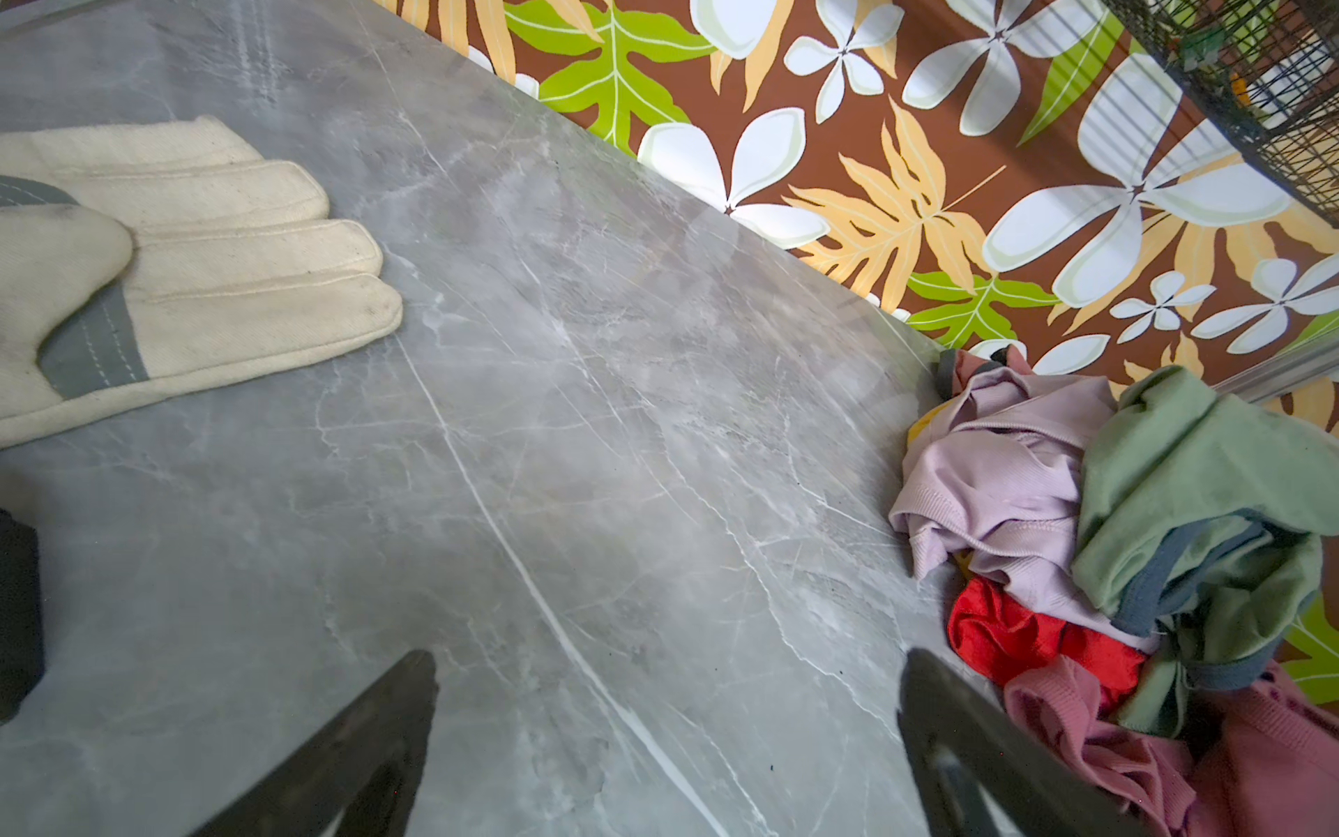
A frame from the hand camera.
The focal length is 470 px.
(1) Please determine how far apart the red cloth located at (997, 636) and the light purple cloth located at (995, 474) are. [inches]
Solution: About 4.2 inches
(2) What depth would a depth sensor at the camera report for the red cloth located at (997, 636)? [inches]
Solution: About 12.8 inches
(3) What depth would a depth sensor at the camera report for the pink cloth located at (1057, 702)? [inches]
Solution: About 11.3 inches
